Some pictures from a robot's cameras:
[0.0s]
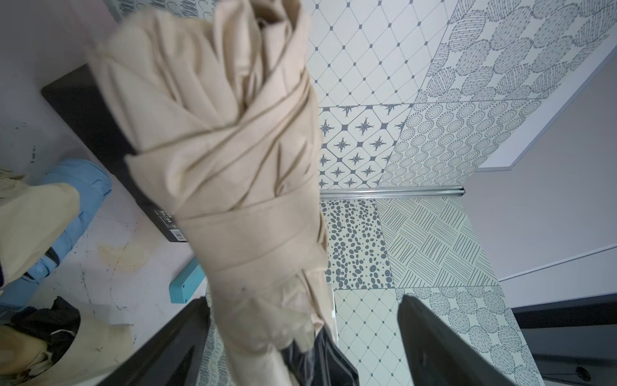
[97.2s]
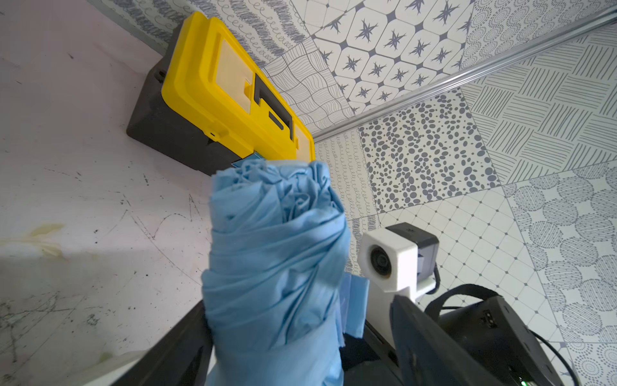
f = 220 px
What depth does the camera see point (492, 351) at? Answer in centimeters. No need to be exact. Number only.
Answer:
16
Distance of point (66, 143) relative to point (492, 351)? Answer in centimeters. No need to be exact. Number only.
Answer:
49
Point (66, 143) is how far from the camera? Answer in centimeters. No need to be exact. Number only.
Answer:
28
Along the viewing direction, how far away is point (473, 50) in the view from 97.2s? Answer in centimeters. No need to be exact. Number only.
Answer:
61
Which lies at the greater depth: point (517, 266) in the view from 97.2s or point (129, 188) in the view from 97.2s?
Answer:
point (517, 266) in the view from 97.2s
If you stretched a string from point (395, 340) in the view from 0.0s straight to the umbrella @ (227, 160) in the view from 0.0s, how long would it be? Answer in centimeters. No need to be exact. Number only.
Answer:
77
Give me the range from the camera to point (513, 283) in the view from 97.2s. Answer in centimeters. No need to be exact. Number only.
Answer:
55
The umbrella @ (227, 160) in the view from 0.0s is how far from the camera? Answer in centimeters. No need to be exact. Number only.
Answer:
6
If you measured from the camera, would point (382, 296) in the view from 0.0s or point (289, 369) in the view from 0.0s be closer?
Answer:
point (289, 369) in the view from 0.0s
